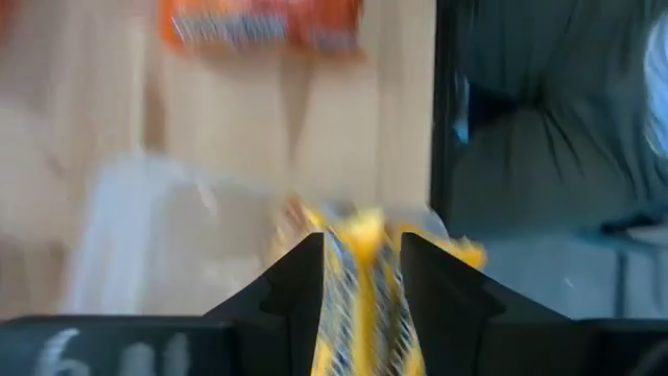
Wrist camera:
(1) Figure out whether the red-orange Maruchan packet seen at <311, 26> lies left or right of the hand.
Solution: left
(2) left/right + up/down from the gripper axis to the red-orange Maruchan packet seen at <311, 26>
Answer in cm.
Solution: left by 2.8; up by 8.3
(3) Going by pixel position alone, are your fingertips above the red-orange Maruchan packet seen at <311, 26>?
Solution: no
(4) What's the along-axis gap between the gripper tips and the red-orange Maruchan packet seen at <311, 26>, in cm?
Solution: 16.2
